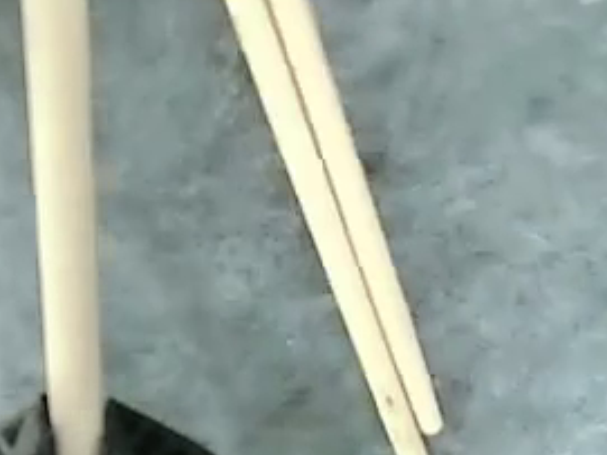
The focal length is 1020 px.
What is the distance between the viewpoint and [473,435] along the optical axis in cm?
19.8

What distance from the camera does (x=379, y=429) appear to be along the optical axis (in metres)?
0.194

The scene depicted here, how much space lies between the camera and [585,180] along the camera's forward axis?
170 millimetres

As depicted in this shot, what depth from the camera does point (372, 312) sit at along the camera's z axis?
7.02 inches

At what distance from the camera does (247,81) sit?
0.151 meters

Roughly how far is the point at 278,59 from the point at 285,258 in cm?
3.5

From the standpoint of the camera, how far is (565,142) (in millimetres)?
165

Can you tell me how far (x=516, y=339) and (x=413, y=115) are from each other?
5.0 cm

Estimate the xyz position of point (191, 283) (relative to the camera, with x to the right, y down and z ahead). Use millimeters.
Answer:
(-19, 9, 169)

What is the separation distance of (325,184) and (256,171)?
0.038 ft

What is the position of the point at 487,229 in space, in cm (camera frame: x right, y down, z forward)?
(2.9, 0.1, 17.2)

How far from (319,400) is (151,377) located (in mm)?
31

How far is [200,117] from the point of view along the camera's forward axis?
0.153 metres

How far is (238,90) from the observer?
0.498 feet

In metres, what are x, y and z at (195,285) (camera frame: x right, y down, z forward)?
(-0.018, 0.010, 0.170)

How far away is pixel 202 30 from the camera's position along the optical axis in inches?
5.73

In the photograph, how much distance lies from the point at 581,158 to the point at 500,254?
20 millimetres
